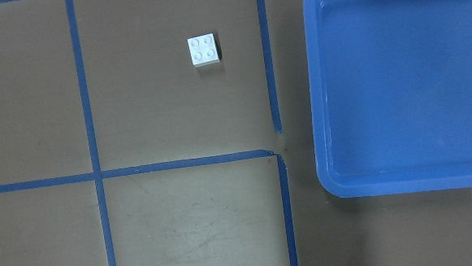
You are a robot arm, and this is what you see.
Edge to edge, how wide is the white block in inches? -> 1.3 in
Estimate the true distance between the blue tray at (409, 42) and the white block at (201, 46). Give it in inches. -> 10.3 in
